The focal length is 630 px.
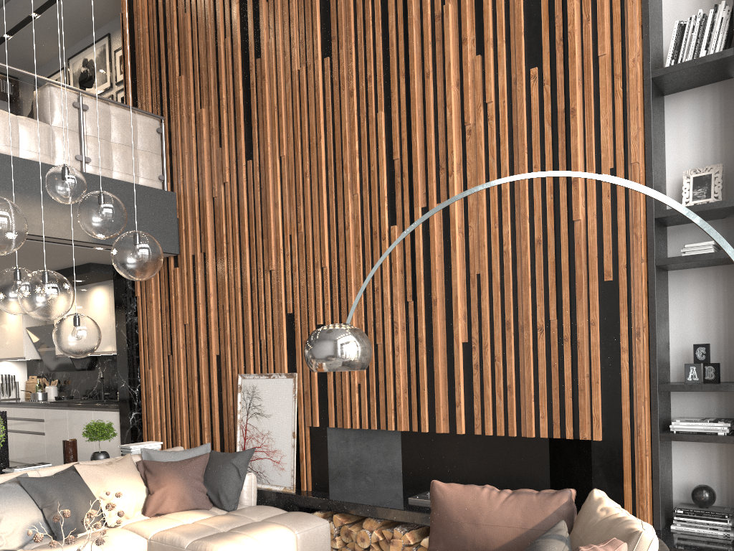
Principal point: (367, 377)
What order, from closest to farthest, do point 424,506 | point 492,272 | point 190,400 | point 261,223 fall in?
1. point 492,272
2. point 424,506
3. point 261,223
4. point 190,400

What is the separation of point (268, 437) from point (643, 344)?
3.11 metres

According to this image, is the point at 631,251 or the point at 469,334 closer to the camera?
the point at 631,251

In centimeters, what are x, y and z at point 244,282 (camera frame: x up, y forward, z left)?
(86, 564, 110)

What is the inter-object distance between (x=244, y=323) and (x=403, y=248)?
1.81 metres

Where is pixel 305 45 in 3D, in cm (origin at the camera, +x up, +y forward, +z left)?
(269, 509, 50)

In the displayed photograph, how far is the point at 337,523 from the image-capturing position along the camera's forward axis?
4.88m

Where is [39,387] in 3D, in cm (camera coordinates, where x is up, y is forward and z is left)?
(-13, 884, 462)

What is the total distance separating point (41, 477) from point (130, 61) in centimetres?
454

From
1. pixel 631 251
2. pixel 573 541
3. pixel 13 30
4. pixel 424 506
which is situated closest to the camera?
pixel 573 541

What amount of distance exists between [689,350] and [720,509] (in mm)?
972

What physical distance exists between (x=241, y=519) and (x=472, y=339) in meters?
2.15

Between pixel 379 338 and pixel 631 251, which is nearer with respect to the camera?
pixel 631 251

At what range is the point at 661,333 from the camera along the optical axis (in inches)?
150

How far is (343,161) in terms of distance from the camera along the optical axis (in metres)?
4.87

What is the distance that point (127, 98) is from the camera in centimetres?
656

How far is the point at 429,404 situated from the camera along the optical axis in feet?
14.8

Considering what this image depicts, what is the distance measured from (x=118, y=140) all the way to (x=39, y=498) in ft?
10.9

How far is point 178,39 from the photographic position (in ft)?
19.9

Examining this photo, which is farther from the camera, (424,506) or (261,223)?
(261,223)

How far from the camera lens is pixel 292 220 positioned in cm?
524

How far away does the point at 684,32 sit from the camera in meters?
3.62

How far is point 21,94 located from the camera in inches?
200
